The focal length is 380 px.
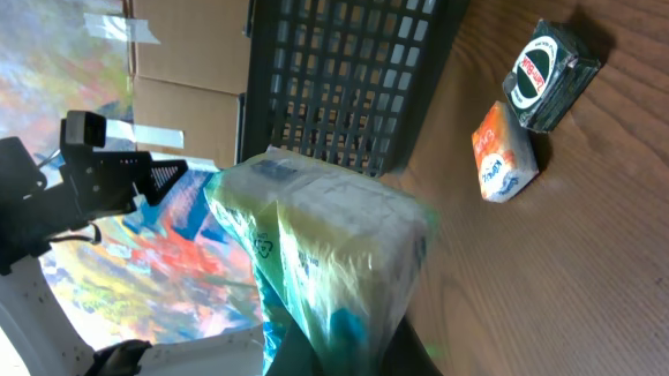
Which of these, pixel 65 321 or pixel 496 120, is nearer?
pixel 496 120

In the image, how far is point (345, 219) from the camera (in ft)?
0.268

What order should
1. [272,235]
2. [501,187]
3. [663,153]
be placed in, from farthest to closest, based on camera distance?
1. [501,187]
2. [663,153]
3. [272,235]

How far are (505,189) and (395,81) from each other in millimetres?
282

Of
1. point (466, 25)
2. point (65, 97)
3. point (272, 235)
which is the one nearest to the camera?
point (272, 235)

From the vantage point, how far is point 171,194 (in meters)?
1.084

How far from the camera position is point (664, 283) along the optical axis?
19.0 centimetres

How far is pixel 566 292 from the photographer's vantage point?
9.94 inches

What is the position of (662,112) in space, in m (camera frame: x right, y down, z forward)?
(0.183, -0.042, 0.205)

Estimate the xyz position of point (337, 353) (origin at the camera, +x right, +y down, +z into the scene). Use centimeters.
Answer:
(0.1, 3.1, 7.0)

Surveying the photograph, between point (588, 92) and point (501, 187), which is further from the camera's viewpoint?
point (501, 187)

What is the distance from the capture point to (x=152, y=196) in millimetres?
517

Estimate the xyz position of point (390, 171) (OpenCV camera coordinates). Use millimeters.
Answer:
(96, -29, 646)

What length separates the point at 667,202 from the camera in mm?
195

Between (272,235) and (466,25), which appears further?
(466,25)

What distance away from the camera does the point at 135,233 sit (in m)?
1.152

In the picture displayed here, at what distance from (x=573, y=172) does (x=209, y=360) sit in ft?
1.637

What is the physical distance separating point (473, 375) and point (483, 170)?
0.193 meters

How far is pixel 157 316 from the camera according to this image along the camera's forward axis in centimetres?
134.2

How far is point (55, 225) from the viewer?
1.465 feet

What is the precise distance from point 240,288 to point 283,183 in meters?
1.271

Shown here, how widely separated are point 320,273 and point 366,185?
0.101ft

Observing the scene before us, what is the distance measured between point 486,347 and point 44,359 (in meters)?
0.537
